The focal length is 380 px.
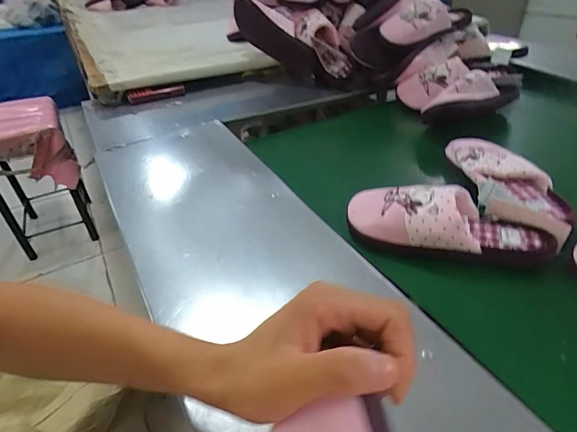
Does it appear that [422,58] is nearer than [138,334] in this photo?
No

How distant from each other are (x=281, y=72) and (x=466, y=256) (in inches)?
27.48

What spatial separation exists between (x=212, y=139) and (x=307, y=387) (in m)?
0.629

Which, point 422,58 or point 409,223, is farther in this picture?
point 422,58

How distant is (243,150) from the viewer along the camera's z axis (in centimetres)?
69.0

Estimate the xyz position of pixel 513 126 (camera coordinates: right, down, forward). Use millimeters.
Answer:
(580, -230, 959)

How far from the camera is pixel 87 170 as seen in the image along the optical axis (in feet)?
6.869

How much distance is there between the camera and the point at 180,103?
0.898 metres

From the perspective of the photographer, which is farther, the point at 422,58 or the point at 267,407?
the point at 422,58

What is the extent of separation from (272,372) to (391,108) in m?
0.802

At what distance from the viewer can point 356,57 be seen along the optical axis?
35.67 inches

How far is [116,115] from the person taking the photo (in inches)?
33.15

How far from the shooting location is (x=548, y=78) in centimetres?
82.1

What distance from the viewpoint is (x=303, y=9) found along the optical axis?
96.2 centimetres

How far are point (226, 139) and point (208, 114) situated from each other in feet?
0.370

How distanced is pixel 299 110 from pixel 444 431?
0.752 meters

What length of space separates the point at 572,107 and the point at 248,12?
2.673ft

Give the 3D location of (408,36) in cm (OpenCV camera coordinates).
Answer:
(26.6, -39.7, 83.4)

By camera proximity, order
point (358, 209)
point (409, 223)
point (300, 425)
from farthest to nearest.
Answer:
point (358, 209) → point (409, 223) → point (300, 425)

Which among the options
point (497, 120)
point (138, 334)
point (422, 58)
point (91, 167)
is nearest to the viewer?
point (138, 334)

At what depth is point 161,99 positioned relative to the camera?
2.922 ft

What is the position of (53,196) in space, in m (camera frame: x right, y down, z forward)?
(-1.079, -0.089, 1.806)

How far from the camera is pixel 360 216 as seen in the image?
51.0cm
